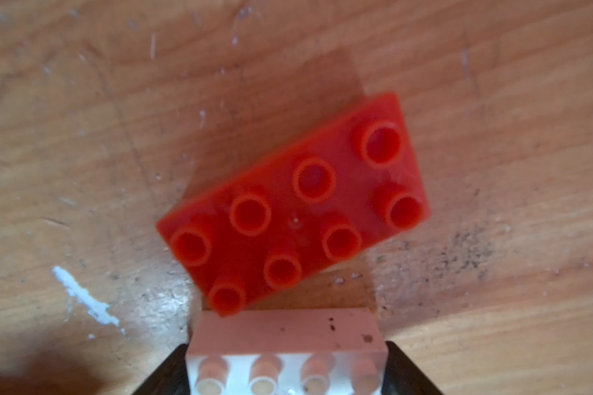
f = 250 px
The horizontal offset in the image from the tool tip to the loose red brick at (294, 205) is 0.001 m right.
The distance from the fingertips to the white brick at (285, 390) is 0.012 m.
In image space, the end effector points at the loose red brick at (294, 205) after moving up.
